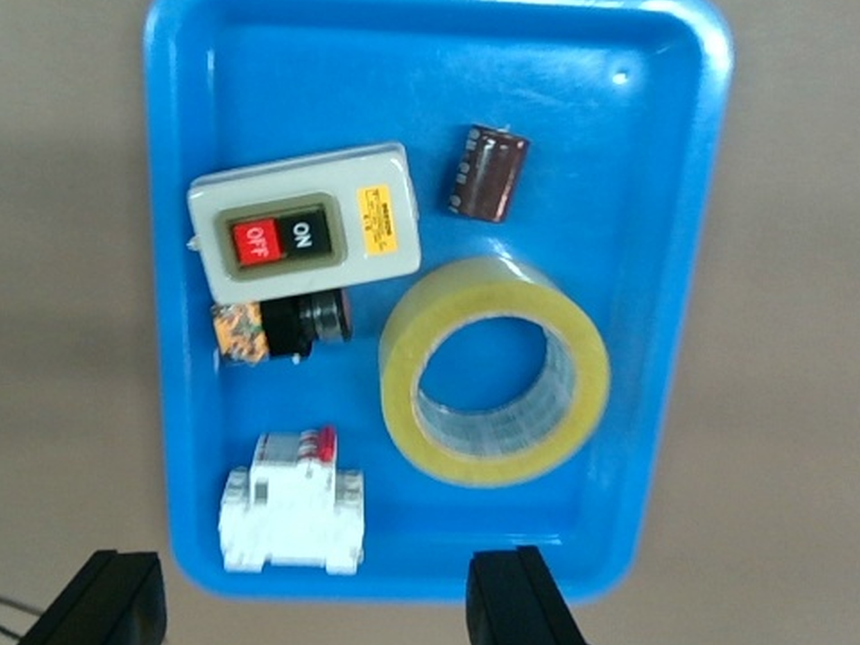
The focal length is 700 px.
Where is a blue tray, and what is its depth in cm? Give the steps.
Position in the image: (276, 61)
Edges: (156, 274), (685, 302)
Size in pixels = √((685 − 156)² + (302 − 274)²) = 530 px
Actual size ≈ 26.3 cm
Depth = focal length × actual size ÷ size in pixels = 700 × 26.3 ÷ 530 = 34.7 cm
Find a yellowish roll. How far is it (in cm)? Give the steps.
Position in the image: (511, 443)
Edges: (380, 371), (608, 371)
Size in pixels = 608 − 380 = 228 px
Actual size ≈ 11.1 cm
Depth = focal length × actual size ÷ size in pixels = 700 × 11.1 ÷ 228 = 34.1 cm
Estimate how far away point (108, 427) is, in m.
0.396
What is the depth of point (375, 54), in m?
0.333
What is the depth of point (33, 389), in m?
0.388
